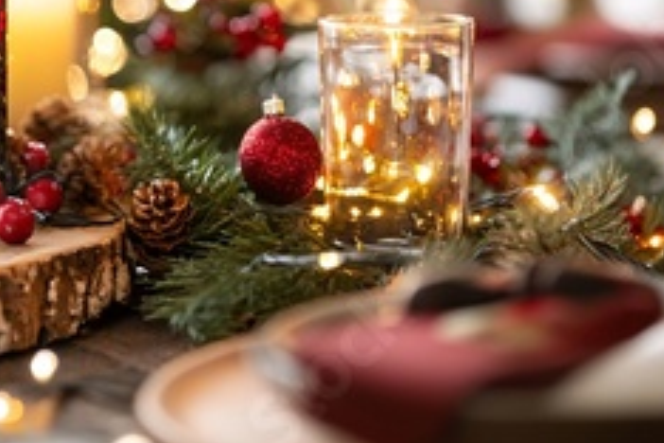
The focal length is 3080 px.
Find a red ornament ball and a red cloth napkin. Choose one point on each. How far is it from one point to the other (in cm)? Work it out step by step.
Red ornament ball: at (279, 157), depth ≈ 150.3 cm
Red cloth napkin: at (463, 350), depth ≈ 120.9 cm
Gap in the image plane ≈ 9.3 cm
Depth gap = 150.3 - 120.9 = 29.4 cm
Straight-line distance = sqrt(gap in the image plane^2 + depth gap^2) = sqrt(9.3^2 + 29.4^2) = 30.8 cm
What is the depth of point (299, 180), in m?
1.507
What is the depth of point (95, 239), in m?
1.471
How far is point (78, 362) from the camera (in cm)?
141.2
